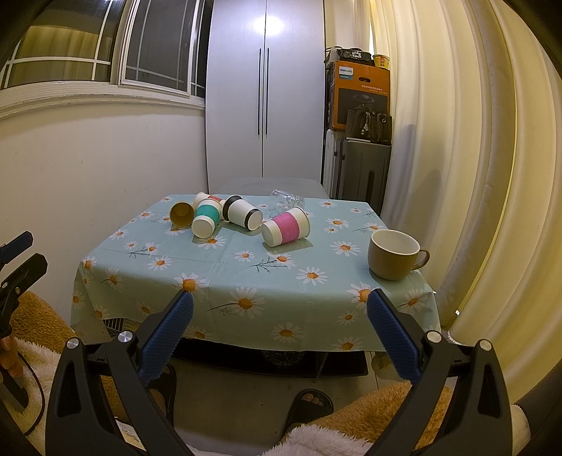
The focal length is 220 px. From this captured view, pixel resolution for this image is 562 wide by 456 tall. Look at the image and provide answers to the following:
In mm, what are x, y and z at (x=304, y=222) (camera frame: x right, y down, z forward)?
(58, -24, 469)

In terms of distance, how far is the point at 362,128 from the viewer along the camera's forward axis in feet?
3.840

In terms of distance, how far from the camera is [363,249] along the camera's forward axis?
46.3 cm

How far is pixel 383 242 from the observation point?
395 millimetres

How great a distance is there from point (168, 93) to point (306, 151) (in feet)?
3.848

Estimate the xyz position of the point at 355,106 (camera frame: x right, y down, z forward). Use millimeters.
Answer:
(540, -885, 1248)

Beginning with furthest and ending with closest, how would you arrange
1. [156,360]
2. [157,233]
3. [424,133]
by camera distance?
[424,133] → [157,233] → [156,360]

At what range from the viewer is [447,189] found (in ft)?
2.461

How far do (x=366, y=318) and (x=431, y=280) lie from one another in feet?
2.640

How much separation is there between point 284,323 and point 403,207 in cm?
104.5

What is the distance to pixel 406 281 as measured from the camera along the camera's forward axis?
35.4 cm

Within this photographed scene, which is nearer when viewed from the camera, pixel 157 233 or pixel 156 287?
pixel 156 287

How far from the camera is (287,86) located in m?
1.459

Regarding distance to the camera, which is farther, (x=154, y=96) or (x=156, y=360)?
(x=154, y=96)

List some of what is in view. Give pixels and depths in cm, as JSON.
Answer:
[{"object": "mug", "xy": [395, 257], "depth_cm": 32.6}, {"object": "bench", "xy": [246, 280], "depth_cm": 36.7}, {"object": "brown cup", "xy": [182, 214], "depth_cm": 55.1}, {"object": "orange box", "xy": [361, 93], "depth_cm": 119.2}]

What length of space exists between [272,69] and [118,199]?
149.8 cm

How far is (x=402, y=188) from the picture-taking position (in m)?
1.085

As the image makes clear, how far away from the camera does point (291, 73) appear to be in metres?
1.400
